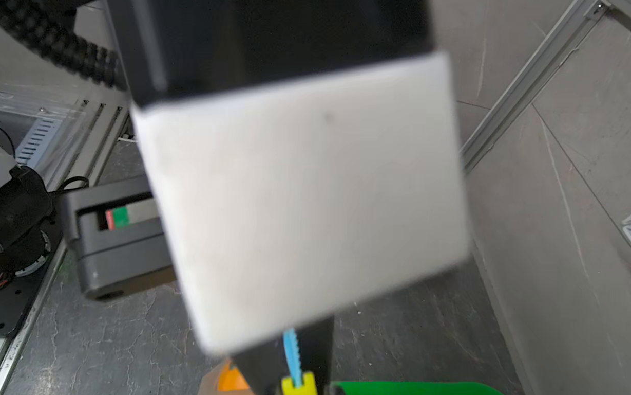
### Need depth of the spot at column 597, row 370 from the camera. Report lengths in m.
Estimated at 0.480 m.

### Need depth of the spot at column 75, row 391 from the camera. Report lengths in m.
Estimated at 0.383 m.

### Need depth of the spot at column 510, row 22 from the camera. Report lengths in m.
Estimated at 0.592 m.

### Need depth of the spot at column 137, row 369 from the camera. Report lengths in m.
Estimated at 0.414 m.

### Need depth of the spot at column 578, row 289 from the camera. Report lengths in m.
Estimated at 0.522 m.

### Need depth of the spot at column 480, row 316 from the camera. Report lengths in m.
Estimated at 0.605 m.

